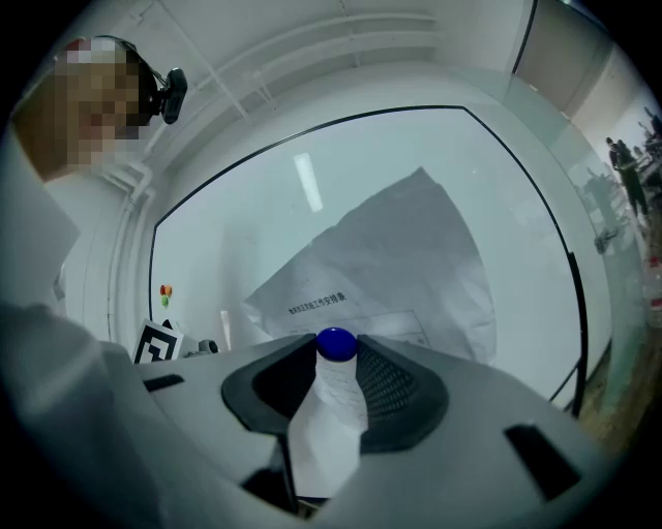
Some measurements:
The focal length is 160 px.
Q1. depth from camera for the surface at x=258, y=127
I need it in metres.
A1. 1.033 metres

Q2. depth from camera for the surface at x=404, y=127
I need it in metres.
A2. 0.300 metres

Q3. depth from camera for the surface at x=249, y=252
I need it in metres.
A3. 0.278 metres

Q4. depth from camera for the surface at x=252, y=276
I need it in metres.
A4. 0.265 metres

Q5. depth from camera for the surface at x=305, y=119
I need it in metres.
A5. 0.875 metres

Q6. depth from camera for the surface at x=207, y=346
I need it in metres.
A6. 0.156 metres

